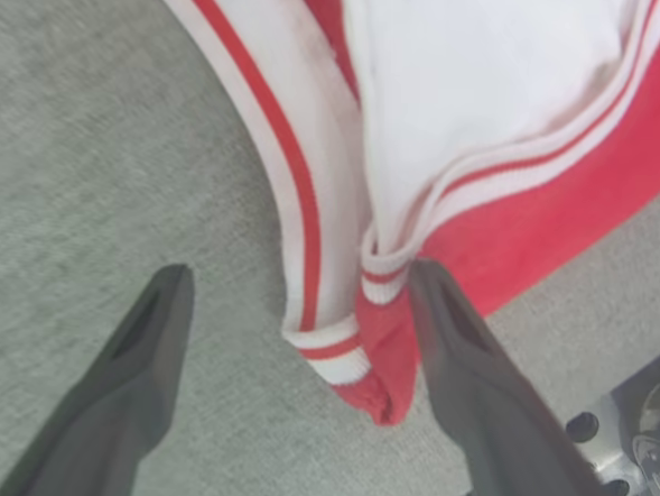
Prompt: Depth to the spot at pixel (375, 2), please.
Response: I'd estimate 10.9 cm.

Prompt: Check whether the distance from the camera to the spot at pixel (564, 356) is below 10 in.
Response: yes

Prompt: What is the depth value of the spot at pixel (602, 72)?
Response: I'd say 12.7 cm.

